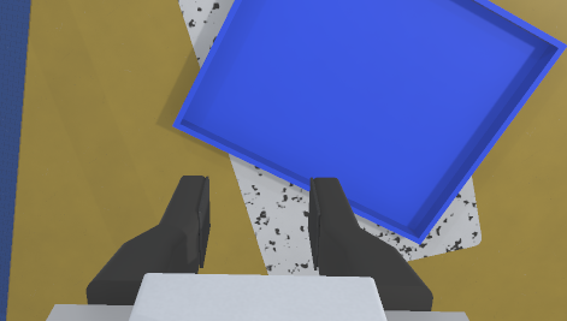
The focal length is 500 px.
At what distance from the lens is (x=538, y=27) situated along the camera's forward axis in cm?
46.1

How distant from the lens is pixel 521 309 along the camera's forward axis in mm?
595

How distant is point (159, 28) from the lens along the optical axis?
1.455 feet

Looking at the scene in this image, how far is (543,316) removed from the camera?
600 millimetres

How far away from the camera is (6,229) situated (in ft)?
4.24

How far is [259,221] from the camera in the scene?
533 mm

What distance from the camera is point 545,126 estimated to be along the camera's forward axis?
0.50 meters

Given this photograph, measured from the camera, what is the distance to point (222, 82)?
465mm

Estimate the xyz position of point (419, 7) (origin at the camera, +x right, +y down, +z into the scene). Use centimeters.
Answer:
(12.1, -13.8, 44.5)

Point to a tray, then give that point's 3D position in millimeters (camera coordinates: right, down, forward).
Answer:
(362, 71), at (73, -85, 467)
